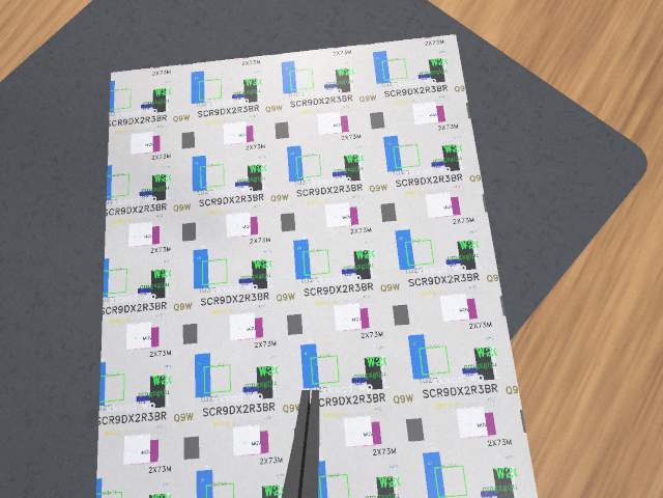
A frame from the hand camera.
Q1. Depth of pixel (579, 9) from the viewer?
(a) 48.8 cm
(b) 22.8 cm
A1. (b)

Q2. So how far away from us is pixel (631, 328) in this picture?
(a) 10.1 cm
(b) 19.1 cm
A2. (b)

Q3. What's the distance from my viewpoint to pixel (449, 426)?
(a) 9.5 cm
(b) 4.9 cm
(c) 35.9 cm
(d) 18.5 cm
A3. (d)

